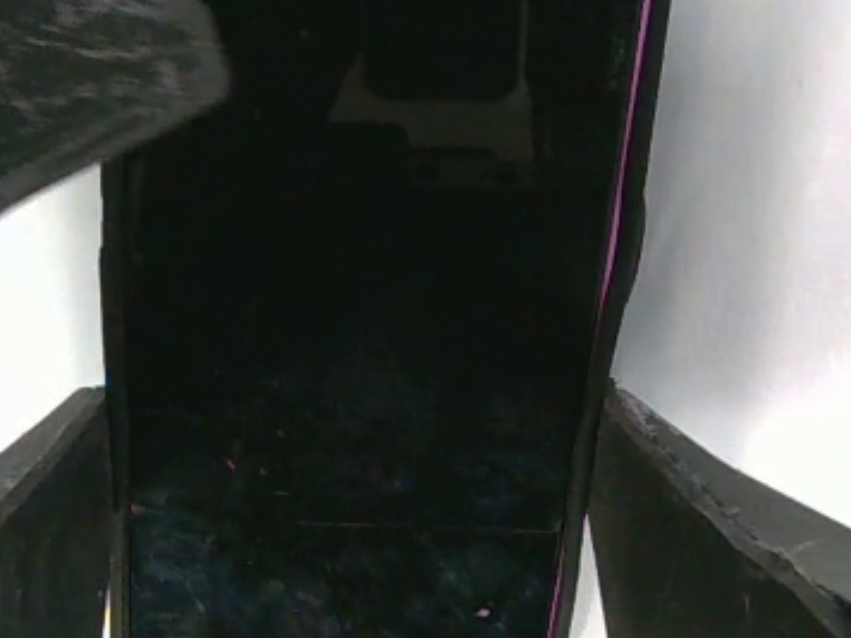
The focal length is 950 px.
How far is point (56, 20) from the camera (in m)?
0.101
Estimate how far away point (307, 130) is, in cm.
13.8
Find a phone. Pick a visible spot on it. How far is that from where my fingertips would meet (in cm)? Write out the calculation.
Where the fingertips would meet: pixel (355, 400), depth ~ 14.9 cm
Phone: pixel (371, 266), depth ~ 14.2 cm
Forward = object depth - fingertip depth = 14.2 - 14.9 = -0.7 cm
Right of the fingertips ~ 0.3 cm
Down from the fingertips ~ -2.1 cm
Total distance = sqrt(forward**2 + right**2 + down**2) = sqrt((-0.7)**2 + 0.3**2 + (-2.1)**2) = 2.2 cm
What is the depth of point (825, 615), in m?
0.070
